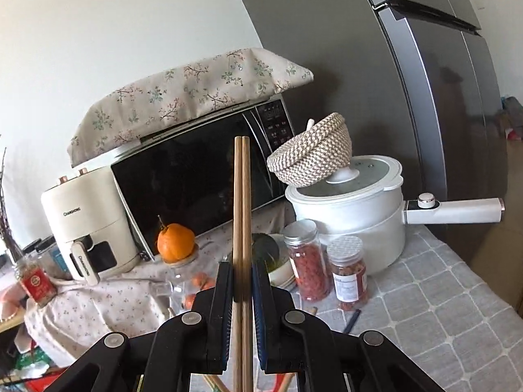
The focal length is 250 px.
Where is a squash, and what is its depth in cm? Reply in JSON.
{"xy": [174, 242], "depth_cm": 47.3}
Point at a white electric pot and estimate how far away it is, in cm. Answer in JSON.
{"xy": [359, 201], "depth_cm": 36.5}
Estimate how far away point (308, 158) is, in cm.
41.8
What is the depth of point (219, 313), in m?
0.084
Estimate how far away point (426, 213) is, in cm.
36.3
